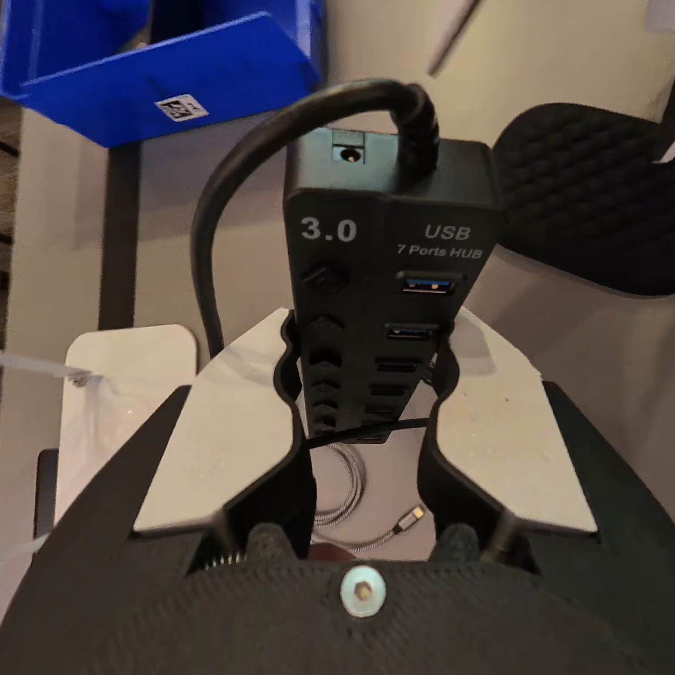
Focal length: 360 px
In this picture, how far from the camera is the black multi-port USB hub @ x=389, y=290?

roughly 3.5 in

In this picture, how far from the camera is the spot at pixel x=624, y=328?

roughly 10.4 in

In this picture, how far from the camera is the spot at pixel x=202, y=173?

roughly 16.2 in

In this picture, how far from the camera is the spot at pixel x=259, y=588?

roughly 2.0 in

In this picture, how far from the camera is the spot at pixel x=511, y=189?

roughly 11.3 in

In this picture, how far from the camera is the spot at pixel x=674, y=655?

roughly 1.7 in

